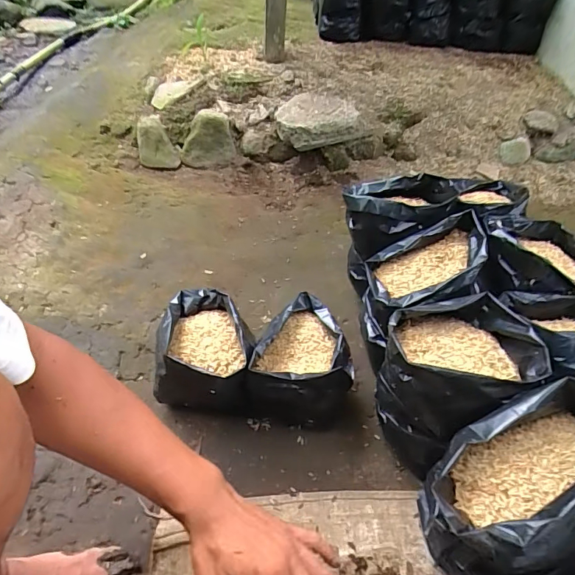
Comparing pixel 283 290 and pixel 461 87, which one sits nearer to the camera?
pixel 283 290

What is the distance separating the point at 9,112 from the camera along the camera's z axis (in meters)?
1.016

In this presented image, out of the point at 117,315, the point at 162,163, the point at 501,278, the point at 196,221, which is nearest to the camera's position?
the point at 501,278

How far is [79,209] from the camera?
32.64 inches

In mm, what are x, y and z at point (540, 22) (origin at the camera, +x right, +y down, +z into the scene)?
(738, -775, 1229)

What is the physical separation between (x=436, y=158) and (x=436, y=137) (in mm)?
53

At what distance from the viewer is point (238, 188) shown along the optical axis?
3.225ft

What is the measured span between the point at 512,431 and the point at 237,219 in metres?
0.618

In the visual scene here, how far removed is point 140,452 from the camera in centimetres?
37.0

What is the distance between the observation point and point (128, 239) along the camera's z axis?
801 mm

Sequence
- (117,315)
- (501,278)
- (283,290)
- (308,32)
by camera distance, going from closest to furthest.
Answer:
(501,278) < (117,315) < (283,290) < (308,32)

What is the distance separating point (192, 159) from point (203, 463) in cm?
77.9

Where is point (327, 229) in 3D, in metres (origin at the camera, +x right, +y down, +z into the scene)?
(0.083, -0.122, 0.881)

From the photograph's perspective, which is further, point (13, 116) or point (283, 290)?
point (13, 116)

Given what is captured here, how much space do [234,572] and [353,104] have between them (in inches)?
37.28

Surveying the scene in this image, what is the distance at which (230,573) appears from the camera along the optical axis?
33.7cm

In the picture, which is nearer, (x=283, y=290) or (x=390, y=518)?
(x=390, y=518)

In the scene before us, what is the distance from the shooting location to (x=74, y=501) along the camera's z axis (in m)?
0.519

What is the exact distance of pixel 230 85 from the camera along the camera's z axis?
1017mm

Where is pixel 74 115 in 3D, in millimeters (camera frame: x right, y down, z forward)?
(-507, -409, 1002)

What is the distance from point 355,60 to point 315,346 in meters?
0.873

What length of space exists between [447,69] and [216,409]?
105.2cm

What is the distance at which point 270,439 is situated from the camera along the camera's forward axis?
590 millimetres
